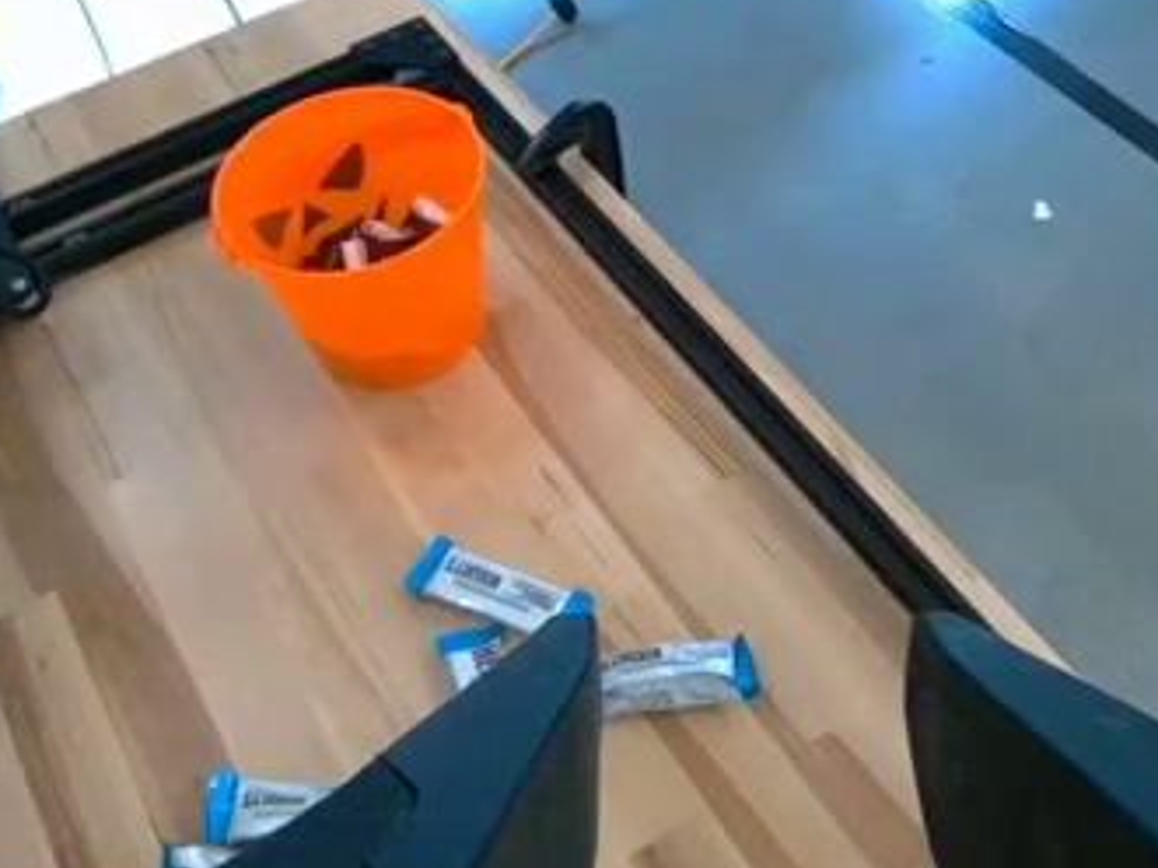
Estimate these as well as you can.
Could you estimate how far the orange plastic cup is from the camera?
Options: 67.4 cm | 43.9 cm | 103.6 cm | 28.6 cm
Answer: 67.4 cm
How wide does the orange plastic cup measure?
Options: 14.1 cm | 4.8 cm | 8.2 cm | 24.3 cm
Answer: 14.1 cm
